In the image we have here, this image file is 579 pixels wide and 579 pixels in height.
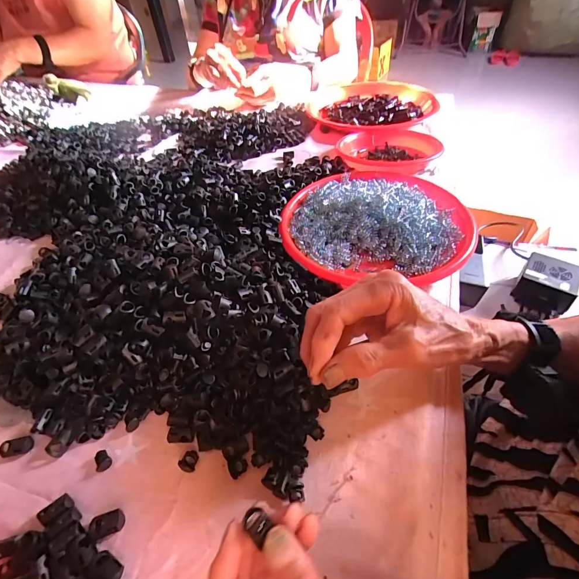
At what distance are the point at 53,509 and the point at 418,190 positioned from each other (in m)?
0.494

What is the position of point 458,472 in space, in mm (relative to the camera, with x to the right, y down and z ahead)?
(130, 141, 258)

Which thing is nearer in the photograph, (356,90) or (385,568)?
(385,568)

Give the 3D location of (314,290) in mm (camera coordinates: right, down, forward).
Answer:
(27, 1, 350)

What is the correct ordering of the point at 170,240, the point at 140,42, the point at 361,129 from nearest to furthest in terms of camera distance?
the point at 170,240, the point at 361,129, the point at 140,42

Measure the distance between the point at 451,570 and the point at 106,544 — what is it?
0.751 ft

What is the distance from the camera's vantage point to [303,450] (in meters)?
0.255

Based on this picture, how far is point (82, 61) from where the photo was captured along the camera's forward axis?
3.474ft

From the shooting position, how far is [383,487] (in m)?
0.237

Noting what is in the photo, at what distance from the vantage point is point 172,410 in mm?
282

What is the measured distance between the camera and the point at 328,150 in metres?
0.606

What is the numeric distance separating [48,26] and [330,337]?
1404 millimetres

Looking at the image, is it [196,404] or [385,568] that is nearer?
[385,568]

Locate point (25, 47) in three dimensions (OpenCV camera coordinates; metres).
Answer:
(-0.724, -0.665, 0.928)

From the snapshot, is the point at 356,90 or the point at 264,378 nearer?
the point at 264,378

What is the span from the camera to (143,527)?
23.4 cm

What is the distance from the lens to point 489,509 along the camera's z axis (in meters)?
0.312

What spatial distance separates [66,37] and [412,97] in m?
1.002

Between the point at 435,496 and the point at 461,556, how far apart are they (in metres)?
0.037

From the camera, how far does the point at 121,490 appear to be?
0.252m

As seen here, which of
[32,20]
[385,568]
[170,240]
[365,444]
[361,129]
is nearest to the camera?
[385,568]

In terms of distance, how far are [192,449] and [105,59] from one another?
1316 millimetres

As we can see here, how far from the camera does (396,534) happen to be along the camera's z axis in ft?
0.720
